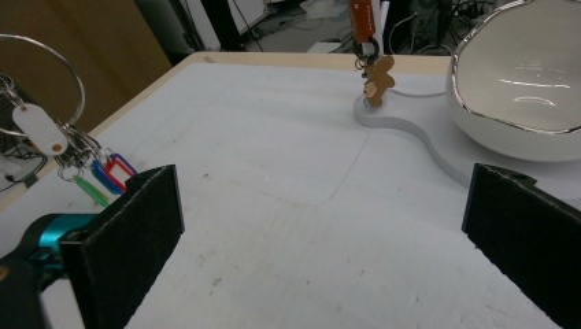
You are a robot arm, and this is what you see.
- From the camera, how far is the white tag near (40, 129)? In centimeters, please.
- 25.4 centimeters
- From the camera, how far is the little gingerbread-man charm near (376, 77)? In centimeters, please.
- 30.9 centimeters
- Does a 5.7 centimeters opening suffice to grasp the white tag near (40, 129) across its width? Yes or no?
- yes
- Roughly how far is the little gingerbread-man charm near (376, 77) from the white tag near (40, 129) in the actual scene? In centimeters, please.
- 31.4 centimeters
